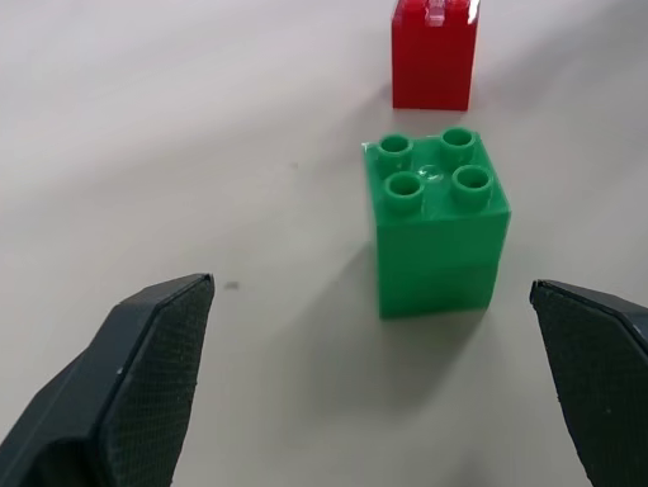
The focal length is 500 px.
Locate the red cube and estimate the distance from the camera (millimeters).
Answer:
(436, 41), 187 millimeters

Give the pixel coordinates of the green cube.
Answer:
[436, 223]

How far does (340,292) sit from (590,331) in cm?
7.7

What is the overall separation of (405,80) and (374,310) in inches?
4.13

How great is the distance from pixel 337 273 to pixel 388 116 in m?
0.086

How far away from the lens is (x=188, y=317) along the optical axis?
8.8 cm

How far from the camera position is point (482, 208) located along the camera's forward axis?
0.117m

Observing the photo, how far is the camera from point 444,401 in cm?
11.7

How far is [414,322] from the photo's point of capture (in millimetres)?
135

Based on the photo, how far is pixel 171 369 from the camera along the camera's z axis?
77mm

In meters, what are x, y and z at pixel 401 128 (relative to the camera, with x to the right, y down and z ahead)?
(0.031, -0.046, 0.200)

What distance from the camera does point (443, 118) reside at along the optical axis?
0.200 m

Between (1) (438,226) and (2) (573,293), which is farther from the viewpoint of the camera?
(1) (438,226)

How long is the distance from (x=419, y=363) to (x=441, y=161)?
0.053m

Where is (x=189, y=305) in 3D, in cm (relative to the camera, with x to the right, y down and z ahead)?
(-2.4, 1.1, 8.9)

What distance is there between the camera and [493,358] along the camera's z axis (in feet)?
0.402

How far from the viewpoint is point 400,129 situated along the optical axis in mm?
199

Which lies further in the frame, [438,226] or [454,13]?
[454,13]
